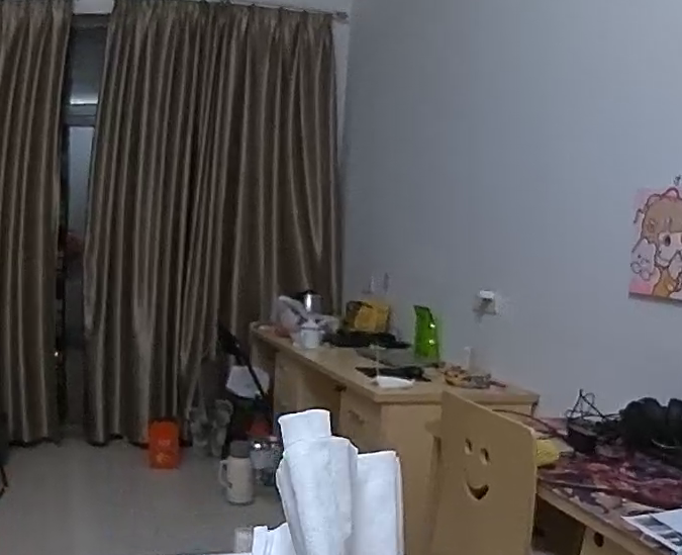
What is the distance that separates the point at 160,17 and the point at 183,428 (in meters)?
2.514

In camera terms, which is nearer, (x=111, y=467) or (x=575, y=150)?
(x=575, y=150)

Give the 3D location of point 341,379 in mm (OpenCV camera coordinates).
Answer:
(0, 336, 2031)

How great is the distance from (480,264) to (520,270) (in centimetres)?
26.9

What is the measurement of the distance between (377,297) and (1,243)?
2.162 metres

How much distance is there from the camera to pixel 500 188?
225.6 cm

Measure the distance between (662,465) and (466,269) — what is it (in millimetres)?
1373

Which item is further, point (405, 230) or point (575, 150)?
point (405, 230)

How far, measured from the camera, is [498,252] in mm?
2241

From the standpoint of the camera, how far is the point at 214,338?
3565 millimetres

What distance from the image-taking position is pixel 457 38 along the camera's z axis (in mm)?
2610

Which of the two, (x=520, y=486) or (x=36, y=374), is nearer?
(x=520, y=486)

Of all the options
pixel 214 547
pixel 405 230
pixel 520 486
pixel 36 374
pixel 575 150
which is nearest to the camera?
pixel 520 486

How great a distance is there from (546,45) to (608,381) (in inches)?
46.20

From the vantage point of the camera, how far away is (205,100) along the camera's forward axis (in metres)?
3.617

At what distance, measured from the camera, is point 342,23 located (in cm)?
392.5

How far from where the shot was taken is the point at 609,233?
169.1cm

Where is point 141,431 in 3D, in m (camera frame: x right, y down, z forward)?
(-1.161, 0.856, 3.405)

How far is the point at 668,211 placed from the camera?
1475mm

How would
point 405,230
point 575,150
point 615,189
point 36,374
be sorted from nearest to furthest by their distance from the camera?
1. point 615,189
2. point 575,150
3. point 405,230
4. point 36,374

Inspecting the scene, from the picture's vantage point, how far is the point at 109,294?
343.4cm

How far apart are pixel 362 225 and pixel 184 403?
1454 mm

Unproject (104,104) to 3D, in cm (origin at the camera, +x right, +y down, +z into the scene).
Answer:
(-134.6, -108.7, 340.6)
